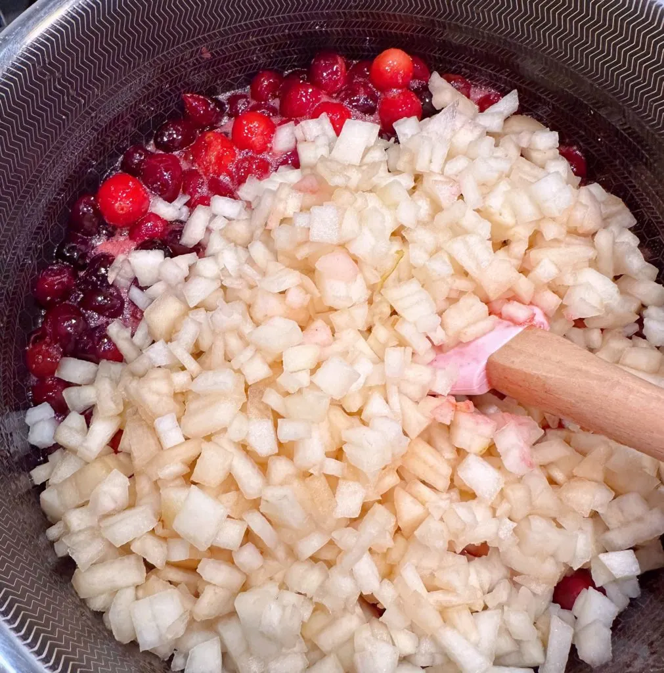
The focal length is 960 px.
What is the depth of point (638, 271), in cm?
30.9
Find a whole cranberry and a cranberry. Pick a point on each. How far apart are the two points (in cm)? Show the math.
Whole cranberry: pixel (64, 326), depth ≈ 30.4 cm
Cranberry: pixel (122, 200), depth ≈ 31.5 cm
Gap across the image ≈ 4.4 cm
Depth gap = 31.5 − 30.4 = 1.1 cm
Distance = √(gap across the image² + depth gap²) = √(4.4² + 1.1²) = 4.5 cm
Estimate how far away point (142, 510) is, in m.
0.28
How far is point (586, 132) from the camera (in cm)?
32.7
